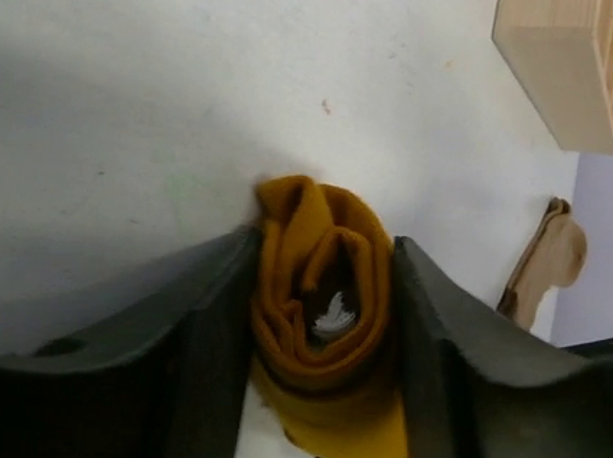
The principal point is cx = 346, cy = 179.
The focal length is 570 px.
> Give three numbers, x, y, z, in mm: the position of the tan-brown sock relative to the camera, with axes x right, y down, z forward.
(188, 85, 534)
